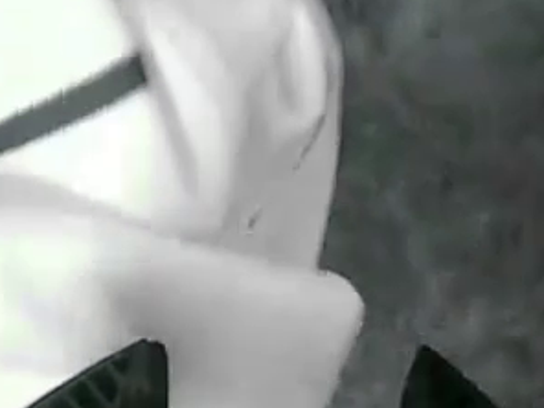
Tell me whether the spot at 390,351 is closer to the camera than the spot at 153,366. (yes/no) No.
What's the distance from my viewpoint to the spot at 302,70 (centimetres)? Around 15.2 centimetres.
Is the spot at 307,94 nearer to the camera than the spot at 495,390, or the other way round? The spot at 307,94.
